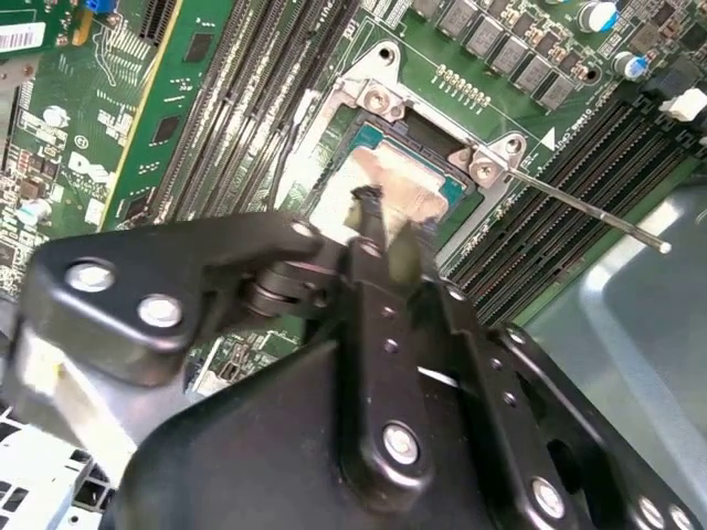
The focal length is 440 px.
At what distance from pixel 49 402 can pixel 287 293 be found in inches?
2.11

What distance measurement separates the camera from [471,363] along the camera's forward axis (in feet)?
0.303

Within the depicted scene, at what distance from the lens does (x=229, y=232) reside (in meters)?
0.096

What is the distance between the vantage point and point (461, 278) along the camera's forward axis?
18.9 cm

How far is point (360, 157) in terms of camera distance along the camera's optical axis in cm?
15.6

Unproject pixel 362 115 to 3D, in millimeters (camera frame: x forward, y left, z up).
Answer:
(153, -4, 52)

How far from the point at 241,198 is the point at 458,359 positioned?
0.112 m

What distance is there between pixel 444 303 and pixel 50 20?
0.134 m

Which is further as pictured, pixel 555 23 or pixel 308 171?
pixel 308 171

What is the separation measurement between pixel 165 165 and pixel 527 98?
0.434 ft

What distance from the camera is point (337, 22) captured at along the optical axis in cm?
14.0

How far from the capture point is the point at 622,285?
17.1 cm

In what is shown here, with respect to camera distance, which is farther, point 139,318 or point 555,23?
point 555,23

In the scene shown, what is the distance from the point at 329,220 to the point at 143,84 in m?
0.082

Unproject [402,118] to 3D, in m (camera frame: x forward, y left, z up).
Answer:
(0.154, -0.018, 0.051)

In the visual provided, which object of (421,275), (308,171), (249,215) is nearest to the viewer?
(249,215)

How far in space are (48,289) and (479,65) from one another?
13.9 centimetres

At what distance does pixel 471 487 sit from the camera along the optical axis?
0.070 m

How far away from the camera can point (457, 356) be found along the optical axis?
0.098m

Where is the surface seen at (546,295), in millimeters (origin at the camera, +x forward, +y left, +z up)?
(191, -85, -14)

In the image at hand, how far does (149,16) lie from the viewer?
13.5cm

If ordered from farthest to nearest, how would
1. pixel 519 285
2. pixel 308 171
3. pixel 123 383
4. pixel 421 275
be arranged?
1. pixel 519 285
2. pixel 308 171
3. pixel 421 275
4. pixel 123 383

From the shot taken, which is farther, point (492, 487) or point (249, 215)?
point (249, 215)
